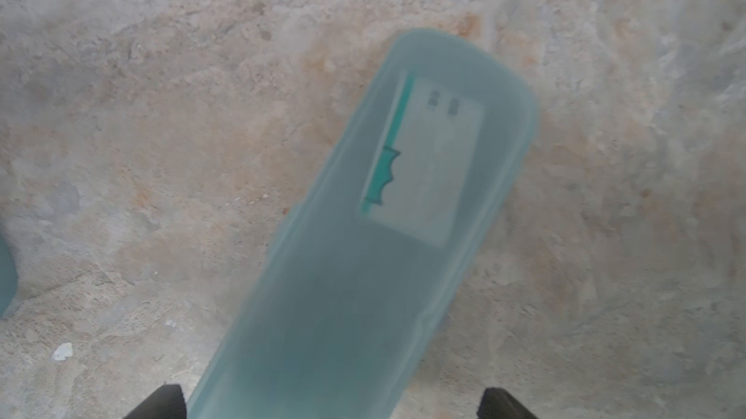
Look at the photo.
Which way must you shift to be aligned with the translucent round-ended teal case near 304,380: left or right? left
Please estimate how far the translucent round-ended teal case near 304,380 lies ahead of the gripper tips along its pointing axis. 2.5 centimeters
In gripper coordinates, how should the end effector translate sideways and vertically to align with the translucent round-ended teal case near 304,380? left by 1.2 centimeters / down by 2.6 centimeters
